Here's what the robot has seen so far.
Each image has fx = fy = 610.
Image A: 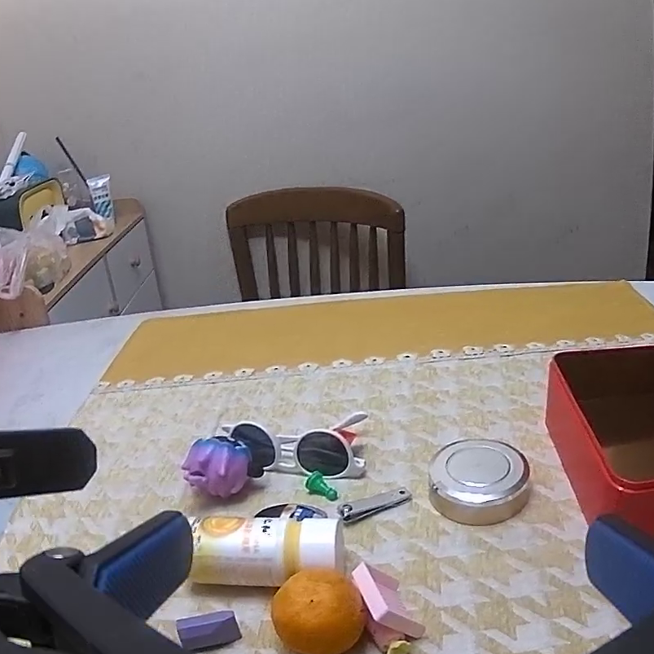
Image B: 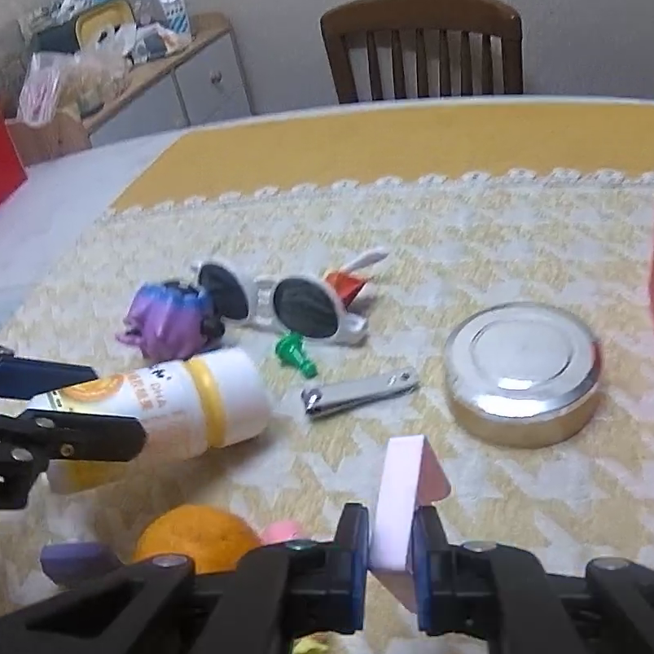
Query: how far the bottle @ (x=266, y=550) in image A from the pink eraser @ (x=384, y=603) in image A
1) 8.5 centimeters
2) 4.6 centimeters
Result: 1) 8.5 centimeters
